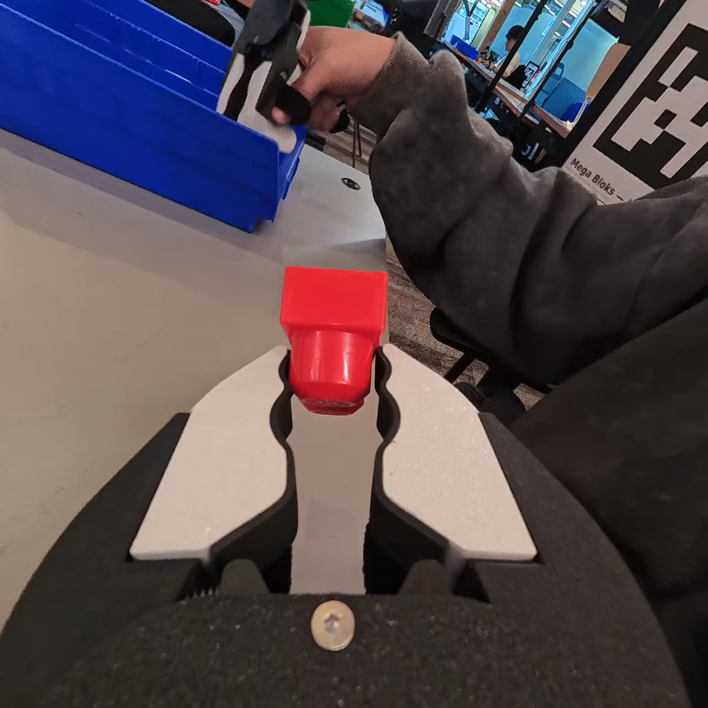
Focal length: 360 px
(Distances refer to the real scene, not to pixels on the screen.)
| d(pixel (114, 533), pixel (282, 185)) | 40 centimetres. |
| d(pixel (108, 642), pixel (421, 313)) | 188 centimetres. |
| d(pixel (431, 474), pixel (543, 194)) | 40 centimetres. |
| pixel (486, 323) or pixel (543, 194) nearer camera | Pixel (543, 194). |
| pixel (431, 474) depth value | 8 centimetres. |
| measured depth of pixel (108, 642) | 5 centimetres. |
